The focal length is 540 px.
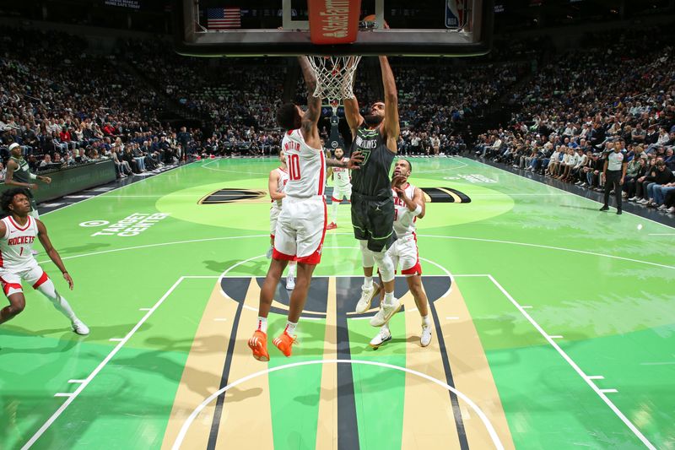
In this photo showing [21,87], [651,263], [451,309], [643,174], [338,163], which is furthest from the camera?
[21,87]

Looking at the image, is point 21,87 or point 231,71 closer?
point 21,87

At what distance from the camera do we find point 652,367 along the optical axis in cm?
523

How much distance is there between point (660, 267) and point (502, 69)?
3345 centimetres

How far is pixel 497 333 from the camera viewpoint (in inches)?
238

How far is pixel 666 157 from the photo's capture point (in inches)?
582

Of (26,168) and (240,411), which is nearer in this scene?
(240,411)

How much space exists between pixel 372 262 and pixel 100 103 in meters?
29.2

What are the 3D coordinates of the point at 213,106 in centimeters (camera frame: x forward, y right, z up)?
(3662, -837, 800)

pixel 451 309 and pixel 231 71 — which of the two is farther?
pixel 231 71

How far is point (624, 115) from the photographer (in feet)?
73.8

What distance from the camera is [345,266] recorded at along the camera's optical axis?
878 cm

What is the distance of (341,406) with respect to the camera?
4.56 metres

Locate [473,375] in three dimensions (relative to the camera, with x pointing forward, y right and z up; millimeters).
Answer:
(5082, 1281, -1412)

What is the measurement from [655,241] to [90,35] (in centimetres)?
3772

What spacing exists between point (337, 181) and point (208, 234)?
2975 mm

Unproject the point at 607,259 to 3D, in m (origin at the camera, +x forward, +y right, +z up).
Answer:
(9.14, 4.56, -0.58)

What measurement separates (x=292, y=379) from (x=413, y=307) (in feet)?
7.64

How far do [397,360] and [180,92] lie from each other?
3592 centimetres

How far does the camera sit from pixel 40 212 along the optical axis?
1353 centimetres

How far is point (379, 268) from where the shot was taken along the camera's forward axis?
570 centimetres

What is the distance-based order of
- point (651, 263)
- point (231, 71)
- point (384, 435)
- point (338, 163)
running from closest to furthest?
point (384, 435), point (338, 163), point (651, 263), point (231, 71)

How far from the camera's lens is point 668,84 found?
23.2m
